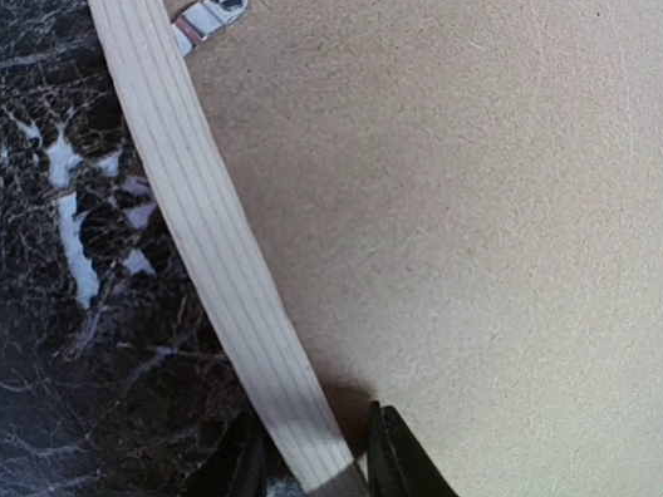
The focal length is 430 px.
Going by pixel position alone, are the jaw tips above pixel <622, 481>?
Yes.
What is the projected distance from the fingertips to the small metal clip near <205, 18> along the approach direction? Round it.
Around 4 cm.
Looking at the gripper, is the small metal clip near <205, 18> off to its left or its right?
Left.
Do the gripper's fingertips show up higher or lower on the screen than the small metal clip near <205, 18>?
Lower.
